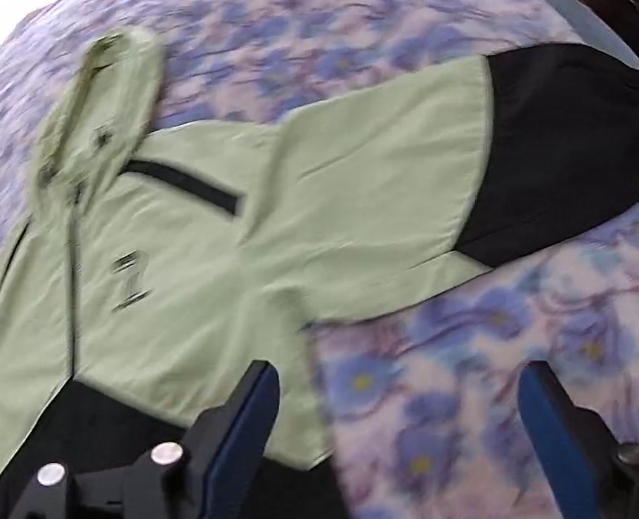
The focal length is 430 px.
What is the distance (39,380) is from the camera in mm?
428

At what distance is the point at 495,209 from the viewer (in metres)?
0.318

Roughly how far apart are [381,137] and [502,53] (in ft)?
0.488

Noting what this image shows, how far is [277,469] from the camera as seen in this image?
0.973 ft

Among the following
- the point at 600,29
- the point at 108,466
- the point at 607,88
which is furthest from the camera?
the point at 600,29

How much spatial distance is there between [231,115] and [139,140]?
126mm

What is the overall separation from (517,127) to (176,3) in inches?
23.95

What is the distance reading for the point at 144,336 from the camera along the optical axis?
1.297 ft

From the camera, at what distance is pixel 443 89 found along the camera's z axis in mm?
368

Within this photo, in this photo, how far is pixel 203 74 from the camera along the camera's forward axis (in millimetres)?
517

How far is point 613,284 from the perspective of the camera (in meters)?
0.264

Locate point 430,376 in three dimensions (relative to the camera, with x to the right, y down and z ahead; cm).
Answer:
(7.7, 8.4, 29.2)

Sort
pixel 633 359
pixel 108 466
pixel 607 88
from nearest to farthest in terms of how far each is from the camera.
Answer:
pixel 633 359 → pixel 607 88 → pixel 108 466

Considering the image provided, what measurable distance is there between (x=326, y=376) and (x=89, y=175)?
414mm

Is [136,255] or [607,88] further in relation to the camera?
[136,255]

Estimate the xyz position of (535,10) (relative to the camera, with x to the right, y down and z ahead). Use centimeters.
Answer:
(22.5, -27.8, 37.3)

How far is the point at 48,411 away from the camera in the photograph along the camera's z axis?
404 mm

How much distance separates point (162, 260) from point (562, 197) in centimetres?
37.6

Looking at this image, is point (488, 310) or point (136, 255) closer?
point (488, 310)

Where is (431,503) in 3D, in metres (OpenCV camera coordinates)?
(0.069, 0.168, 0.253)

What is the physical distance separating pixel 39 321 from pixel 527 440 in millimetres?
544

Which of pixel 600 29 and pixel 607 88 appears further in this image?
pixel 600 29

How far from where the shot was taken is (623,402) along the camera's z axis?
228 millimetres
